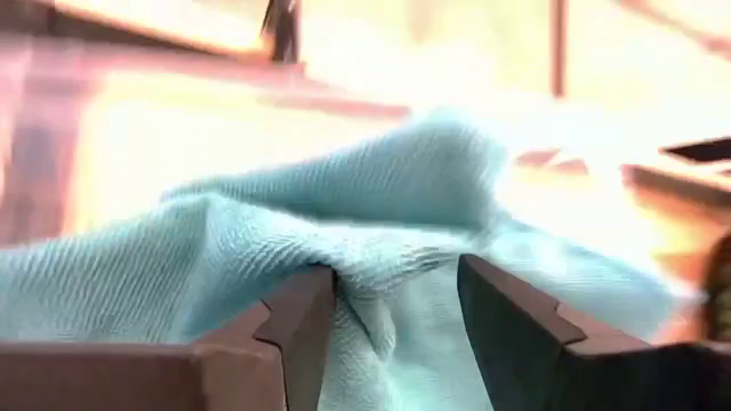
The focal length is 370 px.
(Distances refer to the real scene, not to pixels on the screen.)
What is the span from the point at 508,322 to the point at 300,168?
81 mm

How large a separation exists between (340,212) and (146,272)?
66 mm

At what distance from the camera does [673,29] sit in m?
2.081

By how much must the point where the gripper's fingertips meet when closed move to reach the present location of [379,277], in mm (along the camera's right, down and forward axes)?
(-7, 0, -8)

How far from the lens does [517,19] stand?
1.577 meters

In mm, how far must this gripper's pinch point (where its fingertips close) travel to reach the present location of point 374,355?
28

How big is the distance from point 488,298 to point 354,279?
35mm

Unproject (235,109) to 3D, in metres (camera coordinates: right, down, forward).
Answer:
(-0.086, -0.065, 0.241)

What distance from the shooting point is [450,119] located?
5.03 inches

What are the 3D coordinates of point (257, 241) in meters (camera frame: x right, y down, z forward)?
(-0.031, 0.009, 0.103)

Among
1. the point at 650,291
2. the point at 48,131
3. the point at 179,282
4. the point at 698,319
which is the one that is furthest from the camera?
the point at 698,319

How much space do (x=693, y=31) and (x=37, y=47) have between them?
303.6 centimetres

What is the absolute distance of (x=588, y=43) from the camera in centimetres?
176.1

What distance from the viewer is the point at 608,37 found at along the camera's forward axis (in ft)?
6.004

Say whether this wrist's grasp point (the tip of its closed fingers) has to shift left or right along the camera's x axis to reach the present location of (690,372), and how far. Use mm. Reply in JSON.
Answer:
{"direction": "right", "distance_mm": 24}

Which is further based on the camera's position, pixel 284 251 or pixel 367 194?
pixel 367 194

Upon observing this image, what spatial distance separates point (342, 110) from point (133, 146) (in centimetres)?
13.6

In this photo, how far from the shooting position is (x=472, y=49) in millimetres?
1457

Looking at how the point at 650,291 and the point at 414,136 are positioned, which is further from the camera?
the point at 650,291

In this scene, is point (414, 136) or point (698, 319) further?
point (698, 319)

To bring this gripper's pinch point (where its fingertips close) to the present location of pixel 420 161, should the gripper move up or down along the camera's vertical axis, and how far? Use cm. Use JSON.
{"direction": "up", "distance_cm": 3.5}

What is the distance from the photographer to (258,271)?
102 millimetres

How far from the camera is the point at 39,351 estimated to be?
3.5cm

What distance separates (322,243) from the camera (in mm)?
101

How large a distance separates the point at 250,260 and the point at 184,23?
189mm

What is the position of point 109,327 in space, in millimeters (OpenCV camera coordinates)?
(-83, 38, 118)

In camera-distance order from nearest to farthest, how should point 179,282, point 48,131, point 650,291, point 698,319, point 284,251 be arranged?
point 284,251 → point 179,282 → point 650,291 → point 48,131 → point 698,319
